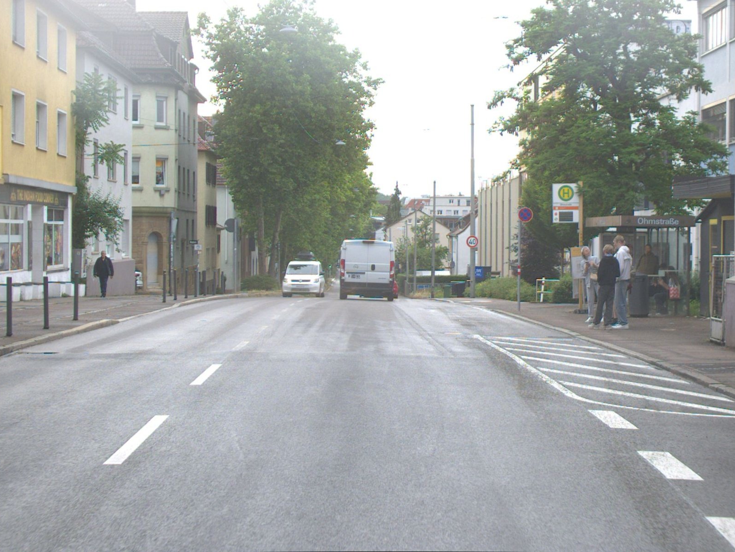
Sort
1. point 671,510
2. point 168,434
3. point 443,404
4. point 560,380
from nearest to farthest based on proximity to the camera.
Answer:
point 671,510 < point 168,434 < point 443,404 < point 560,380

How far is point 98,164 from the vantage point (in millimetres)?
57949

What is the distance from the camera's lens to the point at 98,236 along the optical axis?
57.4 meters

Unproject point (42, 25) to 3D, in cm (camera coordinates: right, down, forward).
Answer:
(-967, -740, 4687)

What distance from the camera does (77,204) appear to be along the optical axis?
5365 cm

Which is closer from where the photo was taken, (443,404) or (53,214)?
(443,404)

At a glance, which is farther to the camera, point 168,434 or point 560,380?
point 560,380

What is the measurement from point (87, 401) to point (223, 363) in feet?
15.9

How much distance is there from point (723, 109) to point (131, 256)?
25.8 meters

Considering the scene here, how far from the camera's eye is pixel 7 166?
141 ft

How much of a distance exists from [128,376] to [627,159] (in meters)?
29.6

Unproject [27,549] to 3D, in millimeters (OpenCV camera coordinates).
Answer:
(-1602, 1278, 7430)

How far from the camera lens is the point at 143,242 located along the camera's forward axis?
230 feet

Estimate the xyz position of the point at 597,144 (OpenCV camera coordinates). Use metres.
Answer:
(6.44, -3.66, 43.97)

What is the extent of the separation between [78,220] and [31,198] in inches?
331

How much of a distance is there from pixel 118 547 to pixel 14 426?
5494mm

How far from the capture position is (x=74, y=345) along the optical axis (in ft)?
78.7

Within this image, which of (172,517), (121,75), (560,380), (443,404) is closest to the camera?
(172,517)

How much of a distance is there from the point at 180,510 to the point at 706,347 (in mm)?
19313

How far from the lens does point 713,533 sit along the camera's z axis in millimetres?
8807

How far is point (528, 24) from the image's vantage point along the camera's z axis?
46.2 m

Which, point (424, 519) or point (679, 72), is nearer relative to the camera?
point (424, 519)

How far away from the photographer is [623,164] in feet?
149
